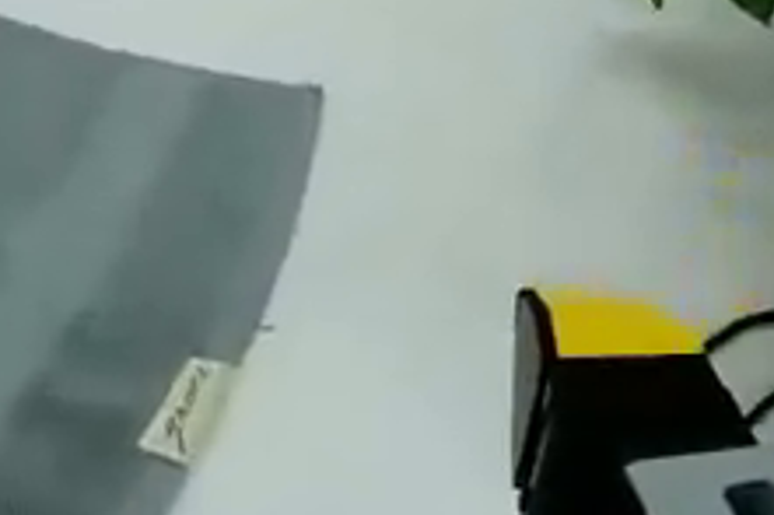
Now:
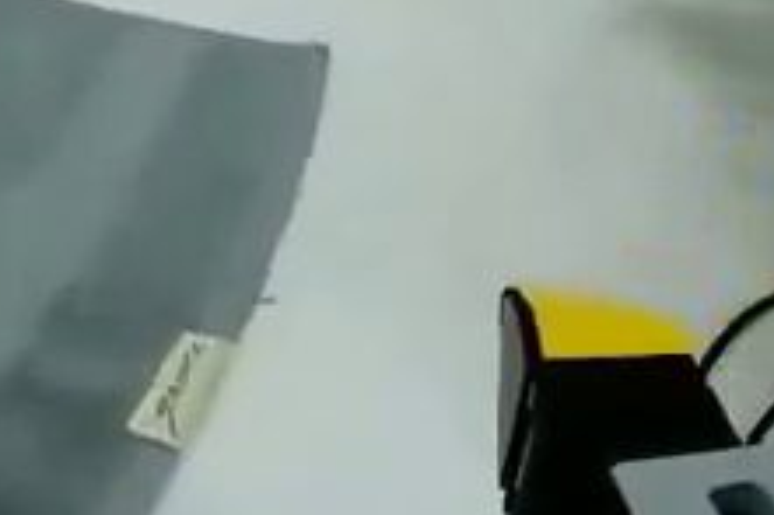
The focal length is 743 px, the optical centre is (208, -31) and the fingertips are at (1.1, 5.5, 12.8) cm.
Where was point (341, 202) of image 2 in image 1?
[338, 235]
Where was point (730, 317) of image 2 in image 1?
[705, 337]
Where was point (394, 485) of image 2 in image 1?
[393, 499]
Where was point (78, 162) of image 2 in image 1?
[86, 195]
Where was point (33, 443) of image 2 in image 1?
[51, 458]
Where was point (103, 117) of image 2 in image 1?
[108, 152]
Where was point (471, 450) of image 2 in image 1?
[475, 463]
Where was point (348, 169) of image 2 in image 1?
[343, 202]
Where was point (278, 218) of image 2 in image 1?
[276, 251]
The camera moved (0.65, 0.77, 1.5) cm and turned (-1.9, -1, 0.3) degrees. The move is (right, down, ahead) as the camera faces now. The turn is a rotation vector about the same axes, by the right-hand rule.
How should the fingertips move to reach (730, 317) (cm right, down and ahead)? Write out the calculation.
Match in image 1: (705, 337)
Lens distortion: too large to triangulate
Depth ≈ 18.0 cm
Right of the camera ≈ 17.2 cm
Down from the camera ≈ 11.5 cm
From the fingertips = (right, down, depth) - fingertips = (17.2, 11.5, 18.0) - (1.1, 5.5, 12.8) = (16.1, 6.0, 5.2) cm
Between the fingers? no
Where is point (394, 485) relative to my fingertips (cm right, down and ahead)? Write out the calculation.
Match in image 1: (393, 499)
Lens distortion: too large to triangulate
Depth ≈ 16.5 cm
Right of the camera ≈ 5.1 cm
Down from the camera ≈ 14.4 cm
From the fingertips = (right, down, depth) - fingertips = (5.1, 14.4, 16.5) - (1.1, 5.5, 12.8) = (4.0, 8.9, 3.7) cm
Between the fingers? no
